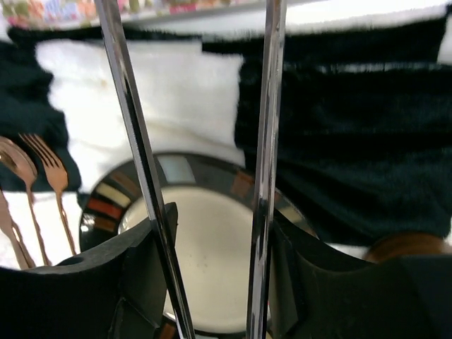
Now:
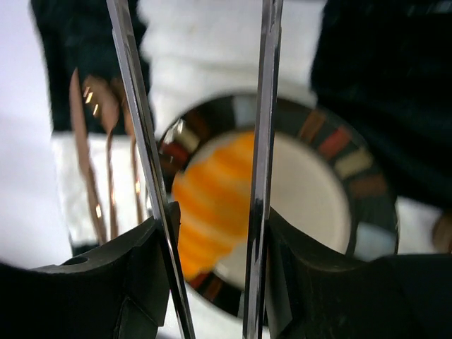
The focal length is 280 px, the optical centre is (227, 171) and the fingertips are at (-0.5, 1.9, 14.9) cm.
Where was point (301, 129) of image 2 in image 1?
[232, 189]
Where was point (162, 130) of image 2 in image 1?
[89, 187]
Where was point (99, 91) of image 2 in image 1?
[9, 148]
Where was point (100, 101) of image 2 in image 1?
[13, 158]
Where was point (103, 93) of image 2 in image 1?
[12, 152]
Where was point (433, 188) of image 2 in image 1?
[360, 230]
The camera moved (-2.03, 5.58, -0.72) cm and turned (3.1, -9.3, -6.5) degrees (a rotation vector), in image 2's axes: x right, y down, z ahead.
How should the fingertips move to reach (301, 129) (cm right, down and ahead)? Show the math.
Match in image 1: (232, 189)
Lens distortion: small
With the camera's turn undone = (232, 189) rotated by (-3.1, 9.3, 6.5) degrees = (275, 208)
Parallax in y = 208 - 129 = 79 px
Pixels from centre = 208 - 171 = 37 px
Depth = (focal length · move down - pixels from centre · move ahead) / parallax = (280 · 5.58 - 37 · (-0.72)) / 79 = (1562.4 - (-26.64)) / 79 = 1589.04 / 79 = 20.1 cm
Right of the camera = (x - centre x) · depth / focal length = (301 - 227) · 20.1 / 280 = 5.3 cm
Down from the camera = (y - centre y) · depth / focal length = (129 - 171) · 20.1 / 280 = -3.0 cm
From the fingertips = (right, down, depth) - fingertips = (5.3, -3.0, 20.1) - (-0.5, 1.9, 14.9) = (5.8, -4.9, 5.2) cm
Between the fingers? no
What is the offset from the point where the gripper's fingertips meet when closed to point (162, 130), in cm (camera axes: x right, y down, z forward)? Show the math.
Match in image 1: (89, 187)
Lens distortion: small
With the camera's turn undone = (89, 187) rotated by (-3.1, 9.3, 6.5) degrees = (140, 188)
Parallax in y = 188 - 130 = 58 px
Pixels from centre = 188 - 171 = 17 px
Depth = (focal length · move down - pixels from centre · move ahead) / parallax = (280 · 5.58 - 17 · (-0.72)) / 58 = (1562.4 - (-12.24)) / 58 = 1574.64 / 58 = 27.1 cm
Right of the camera = (x - centre x) · depth / focal length = (162 - 227) · 27.1 / 280 = -6.3 cm
Down from the camera = (y - centre y) · depth / focal length = (130 - 171) · 27.1 / 280 = -4.0 cm
From the fingertips = (right, down, depth) - fingertips = (-6.3, -4.0, 27.1) - (-0.5, 1.9, 14.9) = (-5.8, -5.9, 12.2) cm
Between the fingers? no
